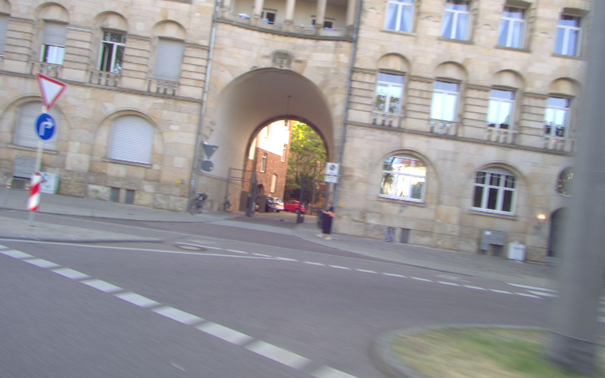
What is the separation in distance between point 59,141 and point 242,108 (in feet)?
33.6

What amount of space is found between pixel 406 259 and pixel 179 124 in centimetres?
1279

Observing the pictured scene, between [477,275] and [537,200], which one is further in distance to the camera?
[537,200]

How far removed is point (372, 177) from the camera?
61.5ft

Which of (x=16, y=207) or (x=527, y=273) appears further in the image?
(x=527, y=273)

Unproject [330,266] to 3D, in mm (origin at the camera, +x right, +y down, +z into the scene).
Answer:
(698, 1856, 9200)

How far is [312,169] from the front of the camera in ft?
188

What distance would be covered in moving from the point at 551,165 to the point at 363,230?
395 inches

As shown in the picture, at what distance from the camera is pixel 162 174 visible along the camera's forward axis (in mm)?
18810

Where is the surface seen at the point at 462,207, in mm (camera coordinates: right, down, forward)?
(8167, 900, 18572)

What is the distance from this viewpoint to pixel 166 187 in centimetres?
1869

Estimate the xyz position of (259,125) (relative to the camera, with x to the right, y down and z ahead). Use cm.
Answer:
(-348, -498, 3060)

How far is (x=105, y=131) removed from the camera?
62.8 ft

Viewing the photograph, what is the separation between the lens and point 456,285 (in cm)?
905

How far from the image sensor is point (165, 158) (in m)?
18.8

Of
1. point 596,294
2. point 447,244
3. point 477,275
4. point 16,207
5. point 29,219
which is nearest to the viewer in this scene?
point 596,294

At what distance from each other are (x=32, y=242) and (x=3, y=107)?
16533mm

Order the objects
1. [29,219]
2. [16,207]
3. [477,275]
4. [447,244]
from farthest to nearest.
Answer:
[447,244] → [16,207] → [477,275] → [29,219]

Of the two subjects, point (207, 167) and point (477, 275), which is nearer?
point (477, 275)

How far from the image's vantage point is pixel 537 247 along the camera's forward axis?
18.2 m

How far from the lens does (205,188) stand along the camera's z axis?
20770 millimetres

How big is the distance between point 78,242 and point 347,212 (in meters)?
12.9

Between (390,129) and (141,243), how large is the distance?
13647 millimetres
